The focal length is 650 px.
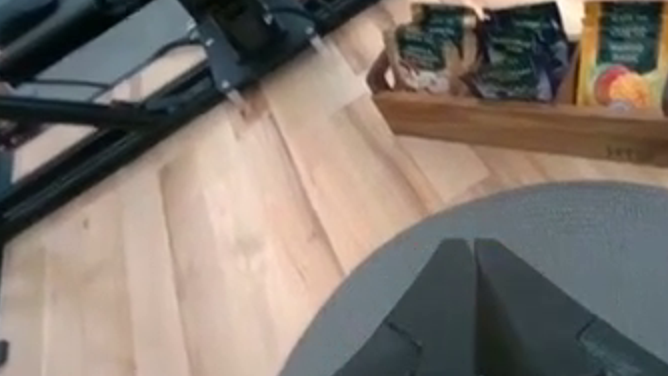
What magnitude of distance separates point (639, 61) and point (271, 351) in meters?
0.33

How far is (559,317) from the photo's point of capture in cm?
7.4

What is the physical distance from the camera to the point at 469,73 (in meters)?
0.47

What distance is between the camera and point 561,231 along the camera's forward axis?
0.42 meters

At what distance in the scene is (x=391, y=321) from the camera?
75mm

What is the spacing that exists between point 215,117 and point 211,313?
25.5 centimetres

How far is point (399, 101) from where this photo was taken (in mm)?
518

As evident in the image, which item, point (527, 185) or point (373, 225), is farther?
point (373, 225)

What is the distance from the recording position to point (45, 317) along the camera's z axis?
641 mm

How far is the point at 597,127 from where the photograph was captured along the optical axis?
1.370ft

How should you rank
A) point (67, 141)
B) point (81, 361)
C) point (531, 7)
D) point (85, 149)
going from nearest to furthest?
point (531, 7) → point (81, 361) → point (85, 149) → point (67, 141)

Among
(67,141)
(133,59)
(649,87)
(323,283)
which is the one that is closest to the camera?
(649,87)

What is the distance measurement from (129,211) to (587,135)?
463 millimetres

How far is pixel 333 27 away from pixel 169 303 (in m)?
0.34

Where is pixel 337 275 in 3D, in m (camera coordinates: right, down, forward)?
(0.004, 0.065, 0.498)

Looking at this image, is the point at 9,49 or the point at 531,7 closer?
the point at 531,7

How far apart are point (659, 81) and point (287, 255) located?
31.1cm

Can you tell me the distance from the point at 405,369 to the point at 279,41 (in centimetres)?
67.2

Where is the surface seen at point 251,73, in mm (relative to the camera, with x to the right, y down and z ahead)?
(-87, -124, 706)

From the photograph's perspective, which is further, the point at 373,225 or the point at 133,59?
the point at 133,59

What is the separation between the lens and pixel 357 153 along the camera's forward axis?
1.883 feet

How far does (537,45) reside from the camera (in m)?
0.44

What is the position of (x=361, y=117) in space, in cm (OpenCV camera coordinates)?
(2.7, -6.6, 60.1)
